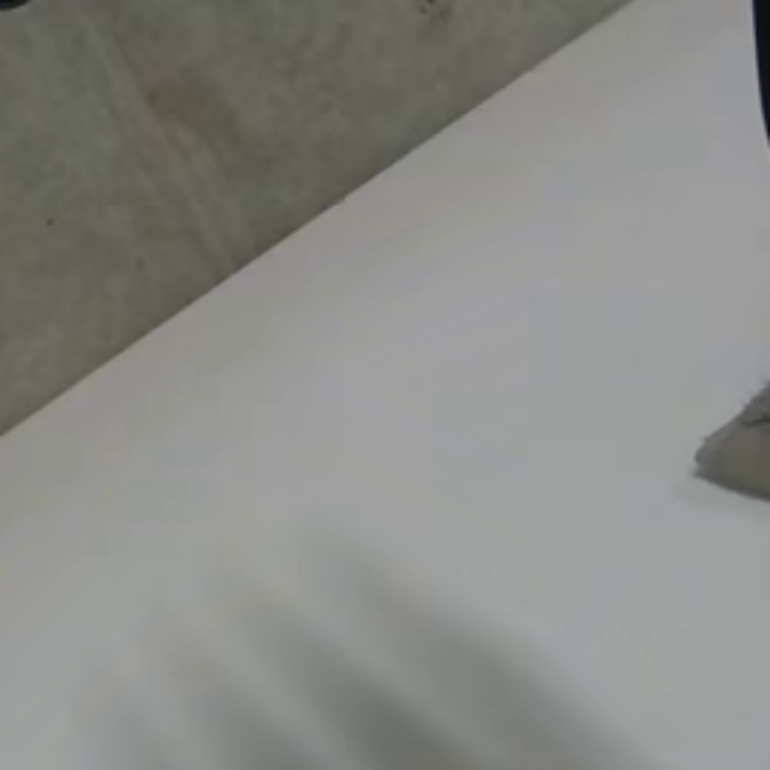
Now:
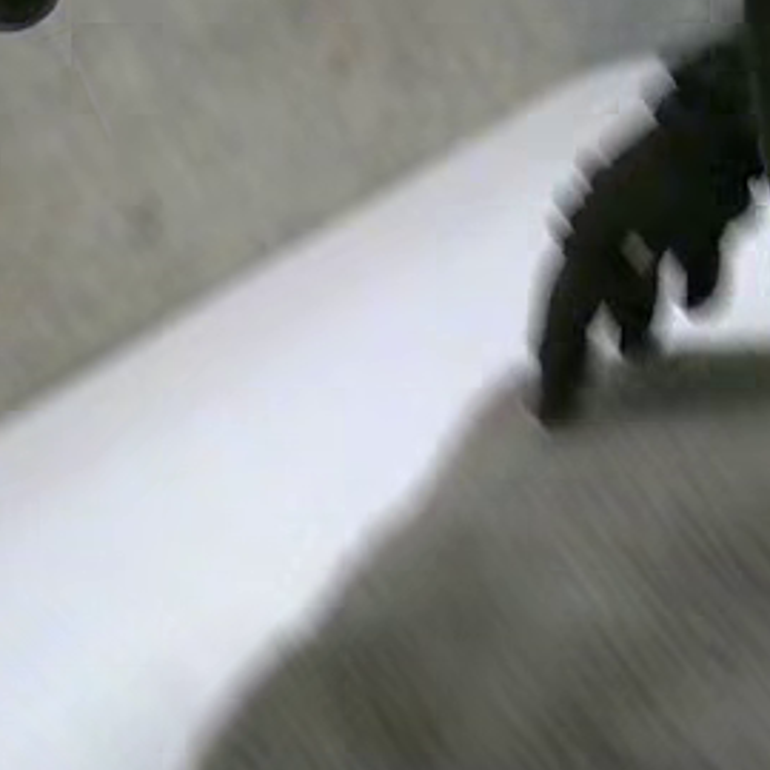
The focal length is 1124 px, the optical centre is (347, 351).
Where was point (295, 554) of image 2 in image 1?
[718, 268]
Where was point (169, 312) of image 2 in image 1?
[461, 107]
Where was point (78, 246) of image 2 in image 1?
[371, 39]
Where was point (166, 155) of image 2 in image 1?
out of view
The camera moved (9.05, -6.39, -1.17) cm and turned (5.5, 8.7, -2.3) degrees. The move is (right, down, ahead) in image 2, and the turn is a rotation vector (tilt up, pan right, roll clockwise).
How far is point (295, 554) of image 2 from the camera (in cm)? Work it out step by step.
Same point in image 1: (718, 268)
Lens distortion: small
With the camera's turn undone = (718, 268) rotated by (-5.5, -8.7, 2.3) degrees = (537, 388)
Parallax in x = 537 - 295 = 242 px
Pixels from centre = 537 - 347 = 190 px
Depth = (focal length * move right - pixels from centre * move ahead) / parallax = (1124 * 9.05 - 190 * (-1.17)) / 242 = (10172.2 - (-222.3)) / 242 = 10394.5 / 242 = 43.0 cm
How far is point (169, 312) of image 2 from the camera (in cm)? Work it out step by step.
Same point in image 1: (461, 107)
Lens distortion: small
With the camera's turn undone = (461, 107) rotated by (-5.5, -8.7, 2.3) degrees = (297, 220)
Parallax in x = 297 - 169 = 128 px
Pixels from centre = 297 - 347 = -50 px
Depth = (focal length * move right - pixels from centre * move ahead) / parallax = (1124 * 9.05 - (-50) * (-1.17)) / 128 = (10172.2 - 58.5) / 128 = 10113.7 / 128 = 79.0 cm
